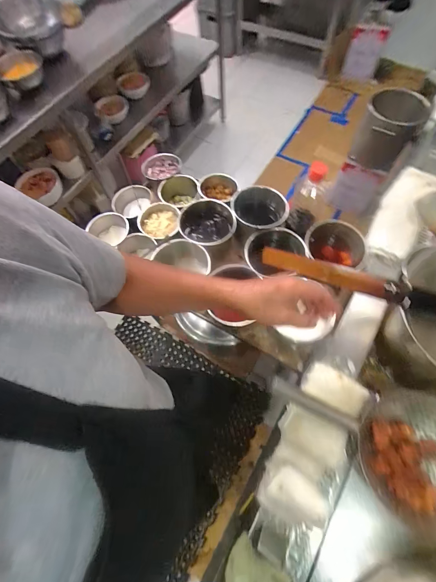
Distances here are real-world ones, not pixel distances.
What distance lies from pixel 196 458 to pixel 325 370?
897 millimetres

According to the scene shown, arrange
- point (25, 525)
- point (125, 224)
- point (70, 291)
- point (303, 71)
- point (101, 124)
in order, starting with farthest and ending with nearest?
point (303, 71)
point (101, 124)
point (125, 224)
point (70, 291)
point (25, 525)

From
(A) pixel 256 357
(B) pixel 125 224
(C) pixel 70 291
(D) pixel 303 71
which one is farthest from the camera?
(D) pixel 303 71

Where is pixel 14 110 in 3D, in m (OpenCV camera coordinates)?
(-0.713, -0.632, 0.970)

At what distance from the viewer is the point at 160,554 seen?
1029 millimetres

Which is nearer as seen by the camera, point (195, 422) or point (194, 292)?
point (194, 292)

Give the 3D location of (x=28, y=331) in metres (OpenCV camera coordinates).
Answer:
(-0.122, 0.026, 0.178)

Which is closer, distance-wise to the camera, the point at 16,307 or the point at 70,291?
the point at 16,307

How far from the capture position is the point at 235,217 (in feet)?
2.404

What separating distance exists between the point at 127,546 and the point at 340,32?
2997 mm

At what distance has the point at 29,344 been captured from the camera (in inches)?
6.98

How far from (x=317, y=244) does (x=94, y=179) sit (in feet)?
3.605

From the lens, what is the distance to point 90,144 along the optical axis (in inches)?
47.52

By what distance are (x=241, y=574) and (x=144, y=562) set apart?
0.822 metres

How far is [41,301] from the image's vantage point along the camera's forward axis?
0.195 metres

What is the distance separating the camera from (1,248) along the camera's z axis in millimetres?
181

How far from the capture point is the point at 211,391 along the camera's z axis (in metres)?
1.292

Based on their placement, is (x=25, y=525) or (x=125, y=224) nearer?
(x=25, y=525)

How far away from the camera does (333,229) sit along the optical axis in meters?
0.707

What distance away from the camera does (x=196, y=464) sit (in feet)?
3.869

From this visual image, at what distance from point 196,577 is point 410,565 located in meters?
0.849

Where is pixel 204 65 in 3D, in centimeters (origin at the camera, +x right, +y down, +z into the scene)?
(-7.3, -124.8, 153.2)
